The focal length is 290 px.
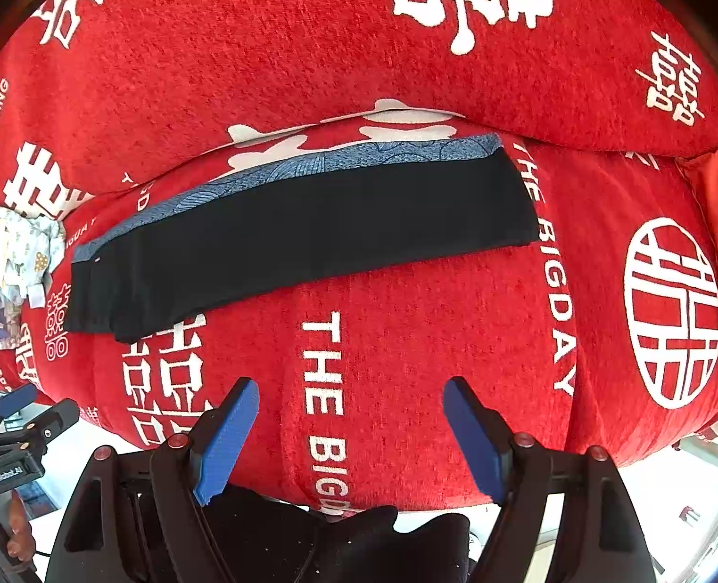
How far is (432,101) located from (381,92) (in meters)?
0.062

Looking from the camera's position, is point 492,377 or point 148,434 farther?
point 148,434

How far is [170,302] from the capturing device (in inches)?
12.37

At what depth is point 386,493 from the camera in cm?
26.1

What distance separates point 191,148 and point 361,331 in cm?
35.1

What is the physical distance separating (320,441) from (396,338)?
5.24 inches

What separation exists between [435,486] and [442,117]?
44.6 cm

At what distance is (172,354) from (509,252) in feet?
1.386

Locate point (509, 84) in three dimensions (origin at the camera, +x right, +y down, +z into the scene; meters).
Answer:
(0.169, -0.233, 0.230)

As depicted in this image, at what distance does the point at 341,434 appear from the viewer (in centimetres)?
26.9

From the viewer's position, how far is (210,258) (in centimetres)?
31.6

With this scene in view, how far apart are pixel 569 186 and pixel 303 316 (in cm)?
37.9

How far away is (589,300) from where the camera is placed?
26.6cm

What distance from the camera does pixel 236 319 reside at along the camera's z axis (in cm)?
30.4

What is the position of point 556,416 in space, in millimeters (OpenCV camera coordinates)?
(222, 136, 247)

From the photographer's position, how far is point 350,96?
0.285 m

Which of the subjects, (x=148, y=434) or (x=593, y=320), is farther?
(x=148, y=434)

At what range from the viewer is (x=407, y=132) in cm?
32.7

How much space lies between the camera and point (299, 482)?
274mm

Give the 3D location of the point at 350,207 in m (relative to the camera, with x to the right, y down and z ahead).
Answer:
(-0.009, -0.089, 0.299)
